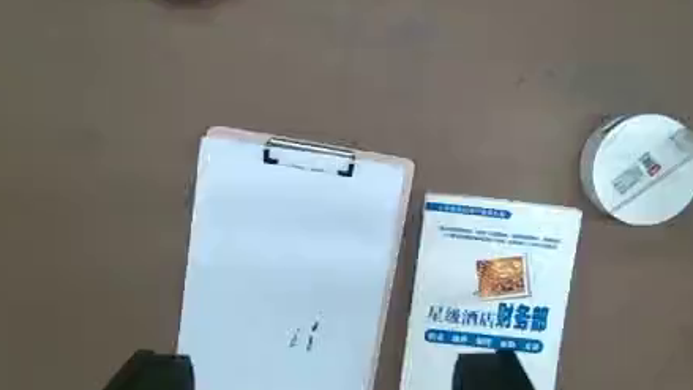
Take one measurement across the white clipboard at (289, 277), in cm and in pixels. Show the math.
True size: about 21.9 cm
Opposite edges: (189, 261), (388, 294)
Apparent size = sqrt((388 - 189)^2 + (294 - 261)^2) = 202 px
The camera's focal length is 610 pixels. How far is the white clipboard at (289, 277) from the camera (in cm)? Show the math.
Distance = focal length * true size / apparent size = 610 * 21.9 / 202 = 66.1 cm
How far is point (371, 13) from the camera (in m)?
0.64
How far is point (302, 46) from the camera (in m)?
0.64
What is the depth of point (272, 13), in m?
0.63
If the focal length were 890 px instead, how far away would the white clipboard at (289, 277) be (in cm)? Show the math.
Distance = focal length * true size / apparent size = 890 * 21.9 / 202 = 96.5 cm
